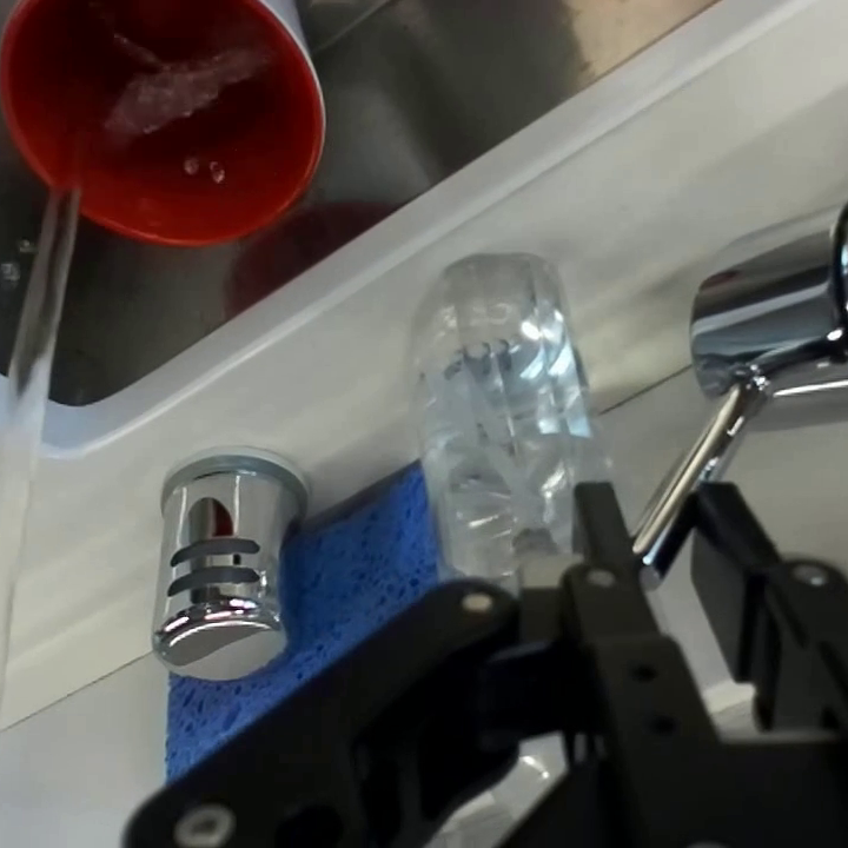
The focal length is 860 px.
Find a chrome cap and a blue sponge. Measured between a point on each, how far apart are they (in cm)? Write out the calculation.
Chrome cap: at (224, 554), depth ~ 24.5 cm
Blue sponge: at (346, 578), depth ~ 26.4 cm
Offset in the image plane ~ 3.3 cm
Depth offset = 26.4 - 24.5 = 1.9 cm
Distance = sqrt(offset in the image plane**2 + depth offset**2) = sqrt(3.3**2 + 1.9**2) = 3.8 cm
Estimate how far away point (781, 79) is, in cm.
20.6
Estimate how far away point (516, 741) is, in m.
0.123
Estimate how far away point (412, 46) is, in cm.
31.4
